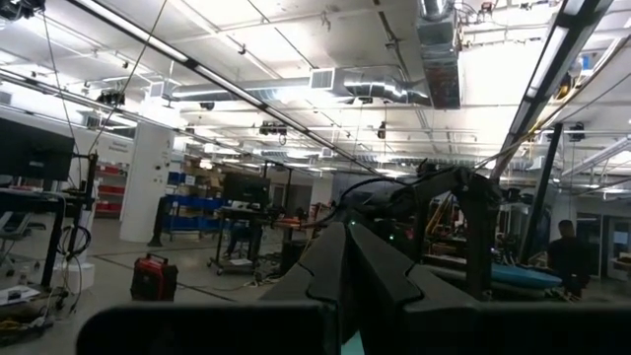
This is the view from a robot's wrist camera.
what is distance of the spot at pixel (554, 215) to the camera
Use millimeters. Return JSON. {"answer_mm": 5198}
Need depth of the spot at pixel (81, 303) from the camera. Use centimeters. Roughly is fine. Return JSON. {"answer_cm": 333}
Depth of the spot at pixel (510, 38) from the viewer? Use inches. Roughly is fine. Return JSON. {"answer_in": 132}
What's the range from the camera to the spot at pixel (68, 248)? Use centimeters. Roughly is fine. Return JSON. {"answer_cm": 338}
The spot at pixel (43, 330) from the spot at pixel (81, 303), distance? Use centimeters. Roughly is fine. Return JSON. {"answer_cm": 58}
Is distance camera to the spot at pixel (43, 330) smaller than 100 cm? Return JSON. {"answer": false}
